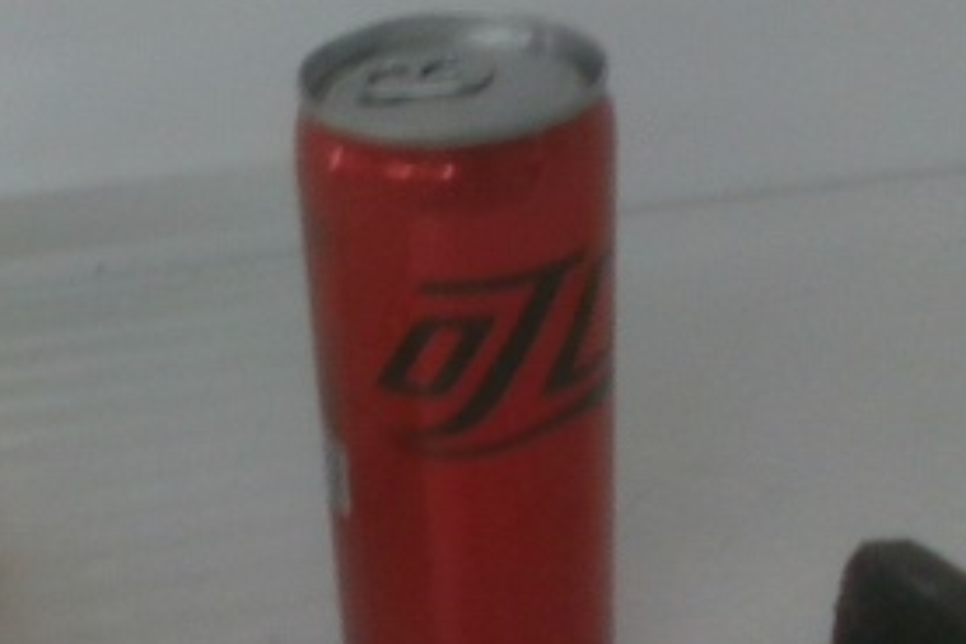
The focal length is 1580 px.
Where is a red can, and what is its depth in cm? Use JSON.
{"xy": [453, 141], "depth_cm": 25.3}
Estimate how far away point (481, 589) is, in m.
0.294
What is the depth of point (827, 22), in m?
0.511
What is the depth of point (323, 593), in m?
0.389
